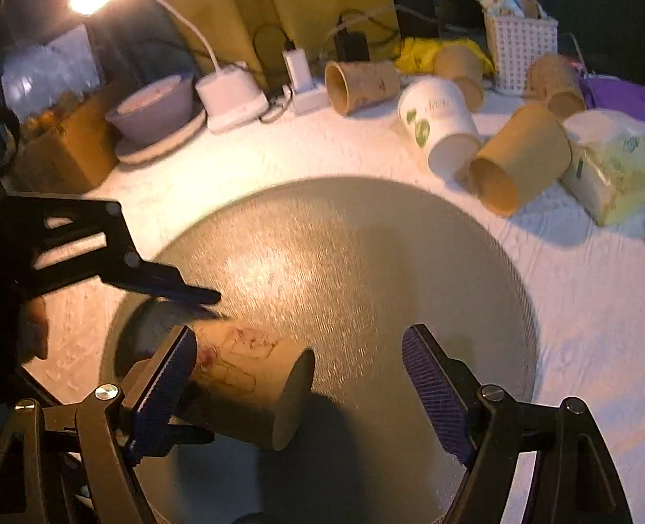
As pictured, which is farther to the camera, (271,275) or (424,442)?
(271,275)

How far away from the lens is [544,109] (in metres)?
0.194

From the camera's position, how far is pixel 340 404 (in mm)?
161

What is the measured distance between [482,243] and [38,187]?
27.11 inches

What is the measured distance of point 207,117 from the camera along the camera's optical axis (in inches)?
18.52

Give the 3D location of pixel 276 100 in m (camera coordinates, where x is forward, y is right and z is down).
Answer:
(0.459, -0.071, -0.257)

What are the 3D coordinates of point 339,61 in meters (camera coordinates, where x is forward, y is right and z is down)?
(0.411, 0.031, -0.302)

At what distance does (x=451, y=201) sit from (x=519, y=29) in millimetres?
301

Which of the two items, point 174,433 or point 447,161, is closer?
point 174,433

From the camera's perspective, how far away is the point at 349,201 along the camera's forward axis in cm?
27.0

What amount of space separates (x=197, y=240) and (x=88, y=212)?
0.536 ft

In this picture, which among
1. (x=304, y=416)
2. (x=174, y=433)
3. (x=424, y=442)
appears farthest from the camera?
(x=304, y=416)

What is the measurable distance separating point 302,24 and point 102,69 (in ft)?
1.314

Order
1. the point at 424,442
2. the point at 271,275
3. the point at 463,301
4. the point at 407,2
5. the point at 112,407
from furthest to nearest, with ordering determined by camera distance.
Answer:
the point at 407,2, the point at 271,275, the point at 463,301, the point at 424,442, the point at 112,407

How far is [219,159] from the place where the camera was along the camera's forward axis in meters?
0.381

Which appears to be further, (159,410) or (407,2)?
(407,2)

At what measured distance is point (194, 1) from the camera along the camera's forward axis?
0.326m

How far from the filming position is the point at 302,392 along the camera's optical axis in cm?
13.9

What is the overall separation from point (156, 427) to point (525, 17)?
0.532m

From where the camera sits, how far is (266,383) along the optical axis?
113 mm

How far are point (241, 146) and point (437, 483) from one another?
1.351 ft

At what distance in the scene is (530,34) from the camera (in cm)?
27.4

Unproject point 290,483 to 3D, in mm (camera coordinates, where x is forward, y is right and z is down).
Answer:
(136, -14, 116)
